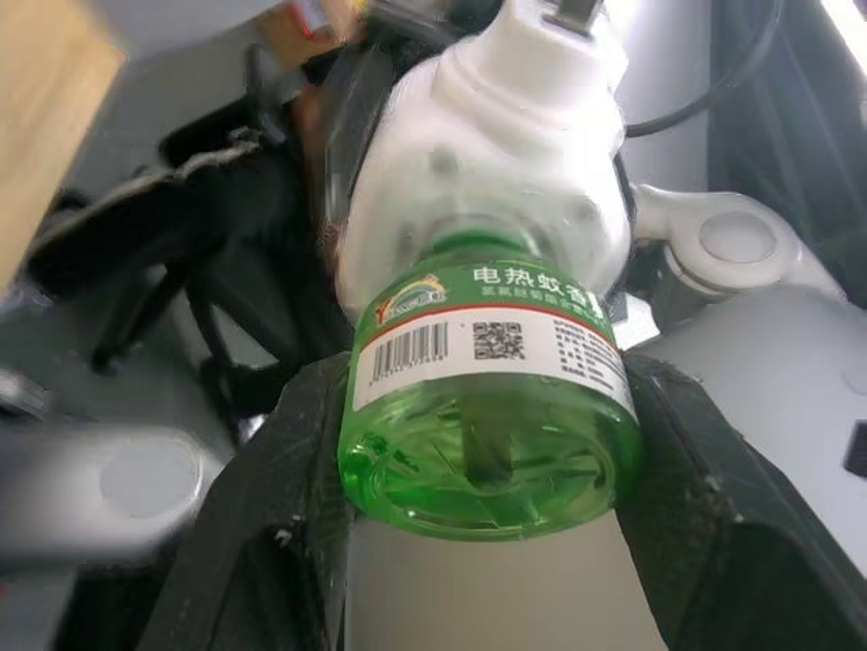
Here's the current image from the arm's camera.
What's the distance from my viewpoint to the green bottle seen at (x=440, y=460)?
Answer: Roughly 2.8 in from the viewpoint.
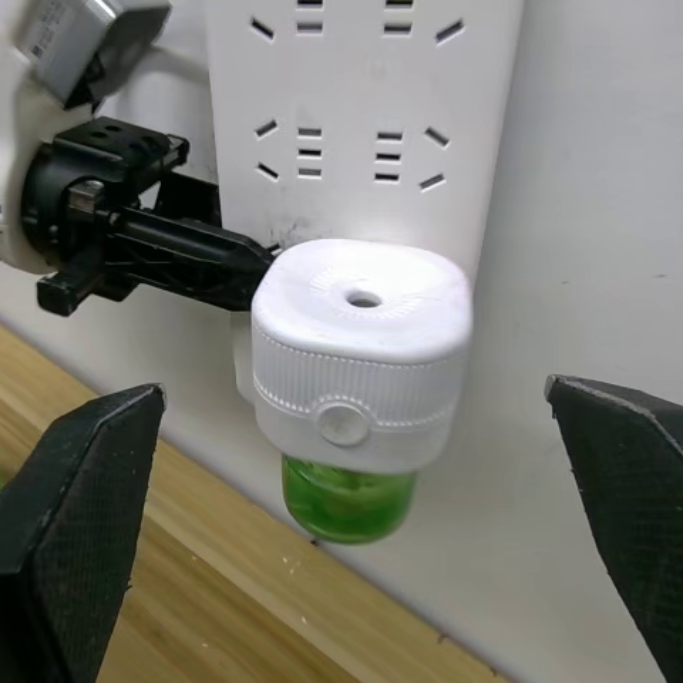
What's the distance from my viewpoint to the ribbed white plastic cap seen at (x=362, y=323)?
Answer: Roughly 5.0 in from the viewpoint.
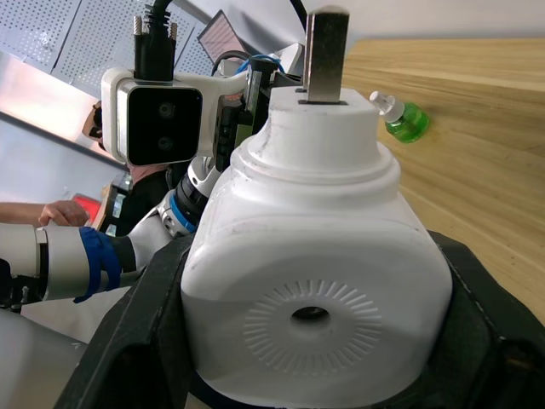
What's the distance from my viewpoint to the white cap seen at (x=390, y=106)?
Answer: Roughly 15.0 in from the viewpoint.
